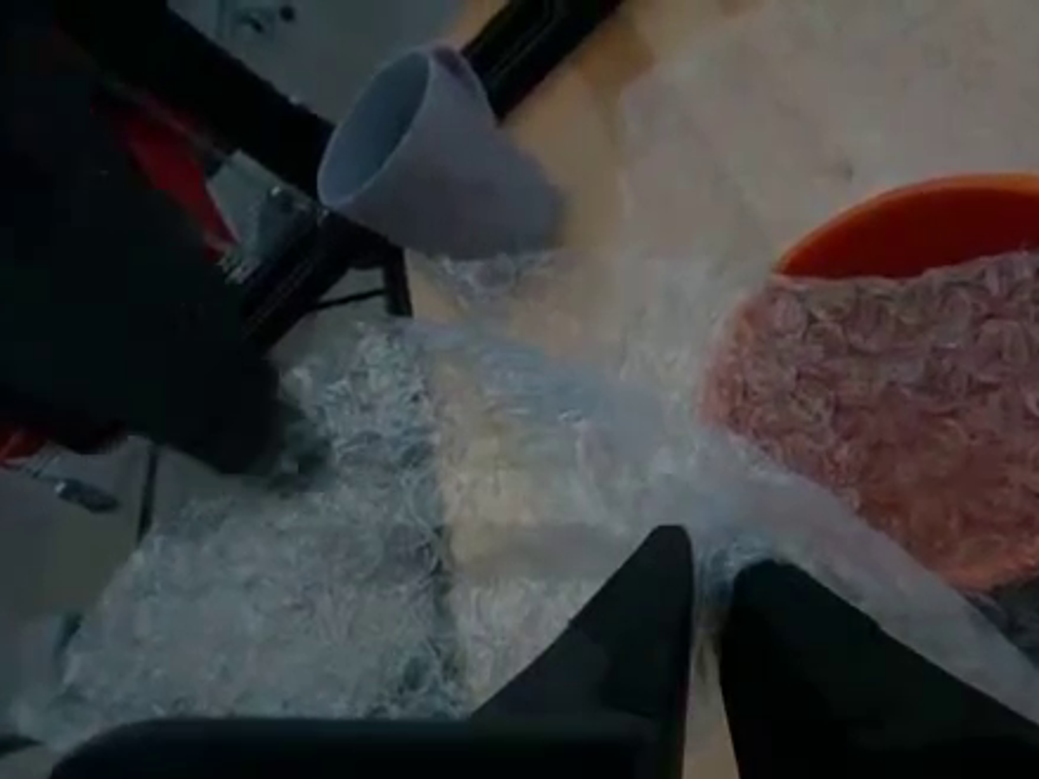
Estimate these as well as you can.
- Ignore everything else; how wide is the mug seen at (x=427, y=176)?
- 8.8 cm
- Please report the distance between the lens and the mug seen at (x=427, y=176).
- 37.7 cm
